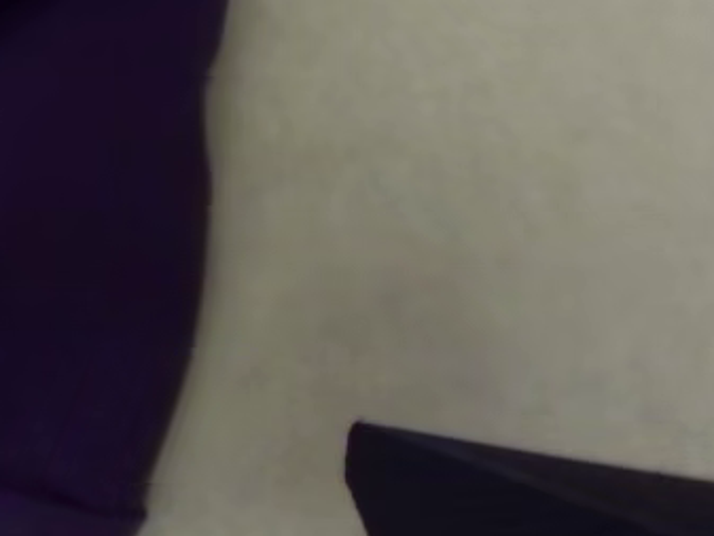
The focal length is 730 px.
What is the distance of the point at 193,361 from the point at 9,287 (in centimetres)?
4.6

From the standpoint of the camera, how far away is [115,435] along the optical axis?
0.157m

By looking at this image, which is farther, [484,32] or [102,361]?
[484,32]

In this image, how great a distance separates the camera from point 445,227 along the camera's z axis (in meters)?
0.176

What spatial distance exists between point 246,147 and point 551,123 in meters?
0.078

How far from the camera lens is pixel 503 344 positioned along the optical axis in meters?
0.175

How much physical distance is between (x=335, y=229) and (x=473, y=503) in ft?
0.330

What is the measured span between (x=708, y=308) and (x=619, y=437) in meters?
0.042

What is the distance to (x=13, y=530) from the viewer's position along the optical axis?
0.150 metres

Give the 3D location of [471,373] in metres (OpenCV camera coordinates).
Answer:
(0.028, 0.025, 0.174)

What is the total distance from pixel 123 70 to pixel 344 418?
0.095 metres

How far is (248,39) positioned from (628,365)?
0.125m

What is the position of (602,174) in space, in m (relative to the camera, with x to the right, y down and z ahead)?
(0.065, -0.023, 0.180)

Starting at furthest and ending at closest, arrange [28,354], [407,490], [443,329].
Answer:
[443,329] → [28,354] → [407,490]

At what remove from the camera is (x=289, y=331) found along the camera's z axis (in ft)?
0.559

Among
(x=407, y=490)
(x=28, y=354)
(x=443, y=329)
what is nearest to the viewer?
(x=407, y=490)

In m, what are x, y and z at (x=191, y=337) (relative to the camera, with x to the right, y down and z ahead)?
(-0.038, 0.016, 0.165)

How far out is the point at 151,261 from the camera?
160mm

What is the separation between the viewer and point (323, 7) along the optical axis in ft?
0.581

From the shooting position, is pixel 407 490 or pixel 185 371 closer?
pixel 407 490

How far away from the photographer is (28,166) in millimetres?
148

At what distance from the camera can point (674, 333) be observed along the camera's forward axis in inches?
7.07
